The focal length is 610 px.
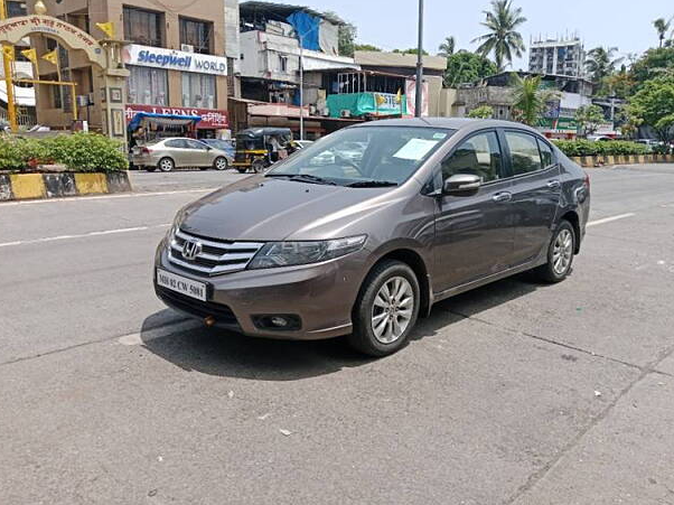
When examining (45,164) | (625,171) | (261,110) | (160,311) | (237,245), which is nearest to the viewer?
(237,245)

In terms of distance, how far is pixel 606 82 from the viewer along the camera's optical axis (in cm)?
7902

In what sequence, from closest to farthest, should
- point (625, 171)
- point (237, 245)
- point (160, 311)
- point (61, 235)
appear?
point (237, 245)
point (160, 311)
point (61, 235)
point (625, 171)

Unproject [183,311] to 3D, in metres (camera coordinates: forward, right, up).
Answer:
(4.14, -1.04, -0.40)

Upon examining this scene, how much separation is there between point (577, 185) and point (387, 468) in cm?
455

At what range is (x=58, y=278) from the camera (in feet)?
20.3

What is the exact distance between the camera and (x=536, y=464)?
3.03 meters

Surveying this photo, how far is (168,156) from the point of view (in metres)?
24.6

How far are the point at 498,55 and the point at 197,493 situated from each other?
74.2 m

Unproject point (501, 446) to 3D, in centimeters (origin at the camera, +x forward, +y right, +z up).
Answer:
(318, 85, -100)

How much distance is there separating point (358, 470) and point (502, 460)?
0.73 meters

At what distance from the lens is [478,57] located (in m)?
78.7

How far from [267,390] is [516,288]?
3391 millimetres

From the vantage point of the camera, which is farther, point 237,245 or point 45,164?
point 45,164

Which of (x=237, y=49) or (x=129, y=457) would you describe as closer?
(x=129, y=457)

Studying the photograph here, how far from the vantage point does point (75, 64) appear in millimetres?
34903

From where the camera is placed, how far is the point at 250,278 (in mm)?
3752

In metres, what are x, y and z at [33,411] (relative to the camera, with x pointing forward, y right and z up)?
(3.40, -1.67, -0.87)

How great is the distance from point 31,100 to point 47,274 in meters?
41.4

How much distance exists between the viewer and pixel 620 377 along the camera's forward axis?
4.08m

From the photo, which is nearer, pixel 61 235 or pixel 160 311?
pixel 160 311

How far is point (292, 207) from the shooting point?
409 cm

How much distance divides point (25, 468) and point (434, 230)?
9.63 ft
